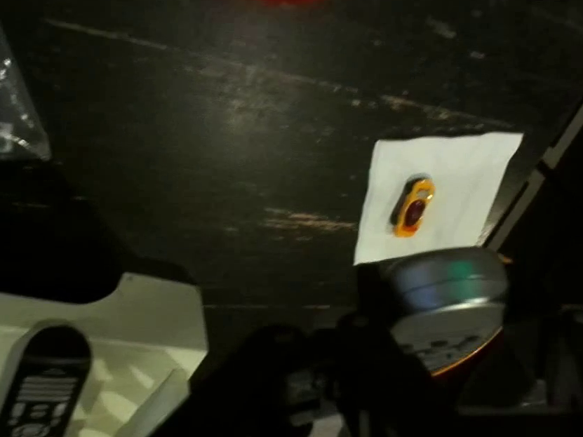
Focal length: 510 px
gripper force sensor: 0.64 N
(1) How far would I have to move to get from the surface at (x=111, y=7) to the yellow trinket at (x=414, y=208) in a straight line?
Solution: Roughly 32.8 cm
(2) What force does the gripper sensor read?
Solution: 0.64 N
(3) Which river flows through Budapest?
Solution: The Danube flows through Budapest.
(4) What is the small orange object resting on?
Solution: It is lying on a white piece of paper or cloth.
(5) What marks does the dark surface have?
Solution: It has worn, brownish scratches and scuffs.
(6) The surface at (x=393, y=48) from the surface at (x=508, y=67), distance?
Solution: Roughly 12.3 cm
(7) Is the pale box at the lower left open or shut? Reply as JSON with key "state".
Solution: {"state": "open"}
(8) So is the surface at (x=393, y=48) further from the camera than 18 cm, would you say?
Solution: Yes
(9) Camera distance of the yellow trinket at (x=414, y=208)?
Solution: Roughly 53.5 cm
